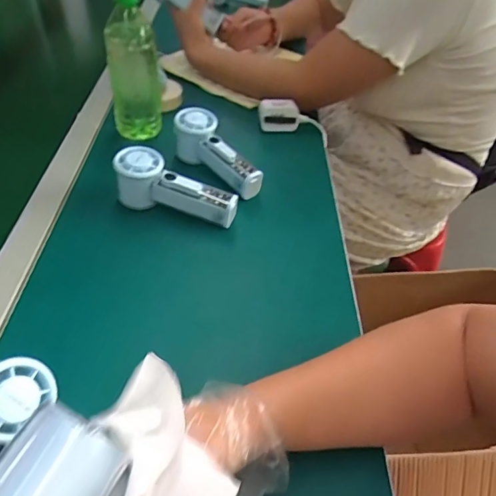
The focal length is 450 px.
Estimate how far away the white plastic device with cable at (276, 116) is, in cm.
71.3
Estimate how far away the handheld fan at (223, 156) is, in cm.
61.3
